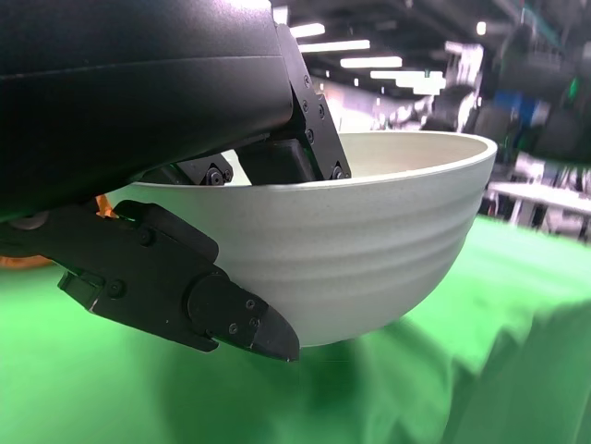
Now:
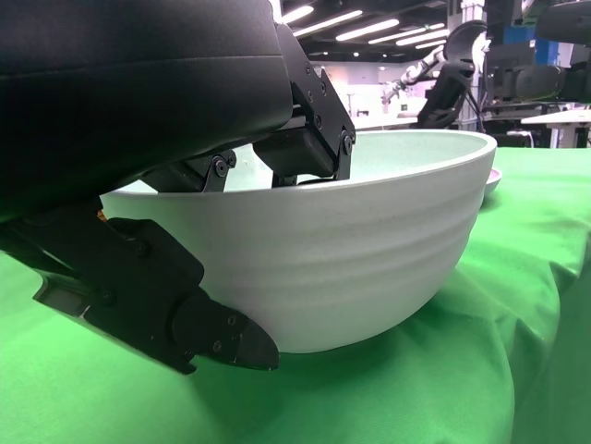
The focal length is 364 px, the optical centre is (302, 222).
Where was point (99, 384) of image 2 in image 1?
out of view
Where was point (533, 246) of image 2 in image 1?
[444, 335]
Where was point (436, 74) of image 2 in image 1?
[423, 121]
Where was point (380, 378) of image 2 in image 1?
out of view
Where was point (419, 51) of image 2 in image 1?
[414, 94]
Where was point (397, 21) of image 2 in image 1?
[400, 61]
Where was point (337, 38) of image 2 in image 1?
[341, 62]
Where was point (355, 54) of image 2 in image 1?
[356, 80]
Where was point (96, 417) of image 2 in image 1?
out of view
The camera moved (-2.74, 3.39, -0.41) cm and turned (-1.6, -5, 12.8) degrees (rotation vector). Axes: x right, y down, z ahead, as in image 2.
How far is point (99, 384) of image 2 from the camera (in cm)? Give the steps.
Match in image 1: out of view, so can't triangulate
Depth by eye ≈ 17.3 cm
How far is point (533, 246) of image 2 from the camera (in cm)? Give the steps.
Match in image 1: (444, 335)
Lens distortion: small
Corrected for the turn = (444, 335) rotated by (1.6, 5, -12.8) degrees = (502, 290)
Shift in y = 290 - 246 = 44 px
Pixels from centre = 290 - 222 = 68 px
Depth = (focal length × move down - pixels from centre × move ahead) / shift = (364 × 3.39 - 68 × (-0.41)) / 44 = (1233.96 - (-27.88)) / 44 = 1261.84 / 44 = 28.7 cm
